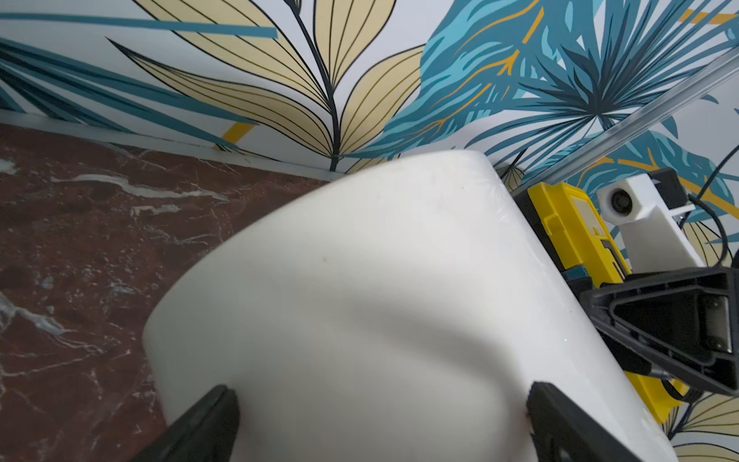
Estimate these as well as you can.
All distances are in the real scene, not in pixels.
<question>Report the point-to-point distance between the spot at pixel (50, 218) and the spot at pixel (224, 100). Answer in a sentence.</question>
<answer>It comes to 17.2 cm.</answer>
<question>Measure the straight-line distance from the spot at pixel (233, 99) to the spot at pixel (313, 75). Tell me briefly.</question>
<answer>Just about 8.8 cm.</answer>
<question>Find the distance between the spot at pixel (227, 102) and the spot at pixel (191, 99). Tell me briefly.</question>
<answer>~3.2 cm</answer>
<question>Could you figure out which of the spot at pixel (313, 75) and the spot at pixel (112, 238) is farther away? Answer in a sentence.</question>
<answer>The farther one is the spot at pixel (313, 75).</answer>
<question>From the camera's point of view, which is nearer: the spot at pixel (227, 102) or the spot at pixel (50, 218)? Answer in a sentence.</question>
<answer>The spot at pixel (50, 218) is closer to the camera.</answer>
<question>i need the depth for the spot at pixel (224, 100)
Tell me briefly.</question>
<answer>32.6 cm from the camera.</answer>
